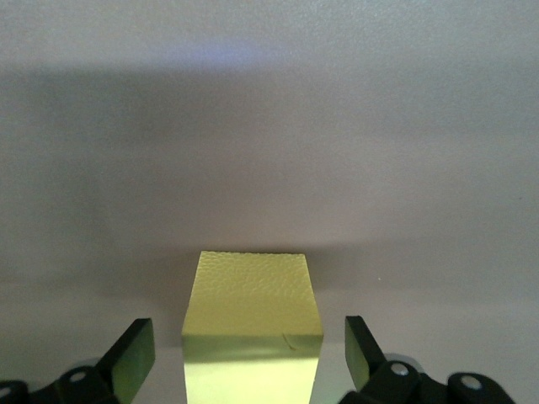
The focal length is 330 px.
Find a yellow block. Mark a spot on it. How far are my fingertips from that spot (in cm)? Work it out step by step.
Where the fingertips would meet: pixel (250, 321), depth ≈ 16.4 cm
Yellow block: pixel (251, 334), depth ≈ 13.4 cm
Forward = object depth - fingertip depth = 13.4 - 16.4 = -3.0 cm
Right of the fingertips ≈ 0.3 cm
Down from the fingertips ≈ -0.6 cm
Total distance = √(forward² + right² + down²) = √((-3.0)² + 0.3² + (-0.6)²) = 3.1 cm
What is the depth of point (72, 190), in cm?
16.3
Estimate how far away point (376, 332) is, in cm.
21.7
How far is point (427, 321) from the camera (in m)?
0.215
